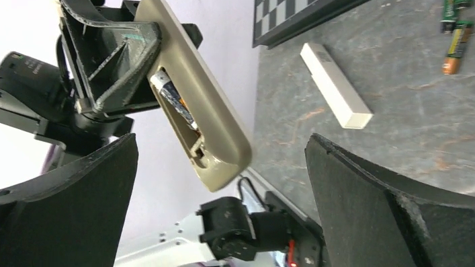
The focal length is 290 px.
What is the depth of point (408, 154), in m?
0.279
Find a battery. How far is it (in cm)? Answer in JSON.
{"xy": [464, 25], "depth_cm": 22.9}
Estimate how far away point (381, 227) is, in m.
0.078
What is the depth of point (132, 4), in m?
0.262
